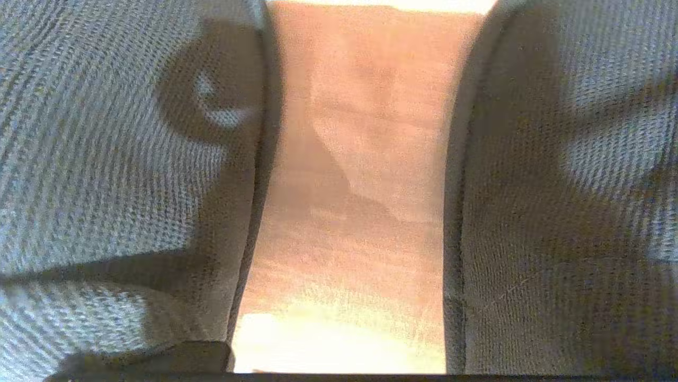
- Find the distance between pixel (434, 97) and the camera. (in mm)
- ~117 millimeters
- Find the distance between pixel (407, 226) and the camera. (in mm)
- ~124 millimeters
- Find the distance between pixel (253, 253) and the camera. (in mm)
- ~127 millimeters
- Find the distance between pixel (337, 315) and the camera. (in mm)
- ~129 millimeters
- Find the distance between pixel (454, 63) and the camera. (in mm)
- ~115 millimeters
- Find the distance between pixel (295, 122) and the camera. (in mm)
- ~118 millimeters
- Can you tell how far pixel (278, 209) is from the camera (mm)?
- ~123 millimeters
